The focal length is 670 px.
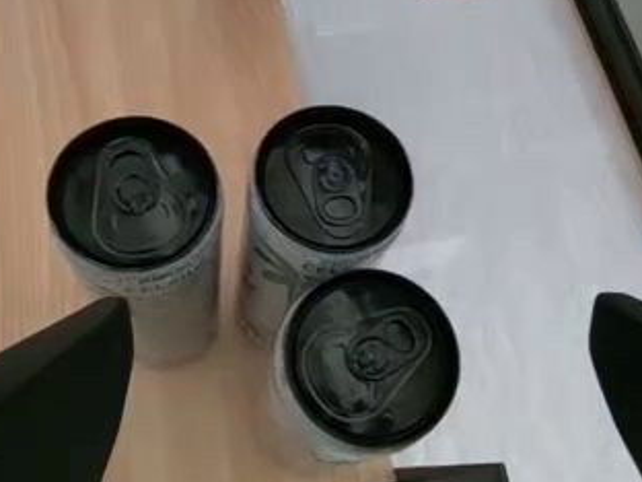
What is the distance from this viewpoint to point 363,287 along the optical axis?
8.32 inches

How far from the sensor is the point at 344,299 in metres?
0.21

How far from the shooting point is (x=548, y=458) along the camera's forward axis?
0.40m

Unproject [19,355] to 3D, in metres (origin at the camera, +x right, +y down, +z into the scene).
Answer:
(-0.037, 0.014, 0.081)

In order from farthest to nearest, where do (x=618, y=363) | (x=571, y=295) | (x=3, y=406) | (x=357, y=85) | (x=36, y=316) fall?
1. (x=357, y=85)
2. (x=571, y=295)
3. (x=36, y=316)
4. (x=618, y=363)
5. (x=3, y=406)

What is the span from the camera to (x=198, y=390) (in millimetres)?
342

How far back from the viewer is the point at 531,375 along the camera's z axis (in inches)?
16.57

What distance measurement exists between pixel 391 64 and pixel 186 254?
319 mm

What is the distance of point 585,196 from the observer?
1.556 ft

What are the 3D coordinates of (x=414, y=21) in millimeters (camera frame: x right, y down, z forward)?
(71, -168, 508)

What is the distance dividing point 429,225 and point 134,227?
10.72 inches

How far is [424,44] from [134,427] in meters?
0.34

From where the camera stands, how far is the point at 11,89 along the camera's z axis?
38.7cm

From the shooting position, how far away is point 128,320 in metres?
0.10

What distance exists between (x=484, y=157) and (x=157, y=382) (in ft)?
0.89

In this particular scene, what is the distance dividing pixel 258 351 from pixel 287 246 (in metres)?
0.15

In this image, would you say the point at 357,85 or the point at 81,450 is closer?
the point at 81,450

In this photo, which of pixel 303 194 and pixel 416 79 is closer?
pixel 303 194

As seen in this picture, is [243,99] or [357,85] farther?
[357,85]

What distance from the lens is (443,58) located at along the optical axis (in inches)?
19.64

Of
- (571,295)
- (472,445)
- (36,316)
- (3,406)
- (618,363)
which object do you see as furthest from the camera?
(571,295)

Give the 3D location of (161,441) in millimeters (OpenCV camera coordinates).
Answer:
(-79, 99, 330)

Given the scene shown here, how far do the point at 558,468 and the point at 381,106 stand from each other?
0.859ft
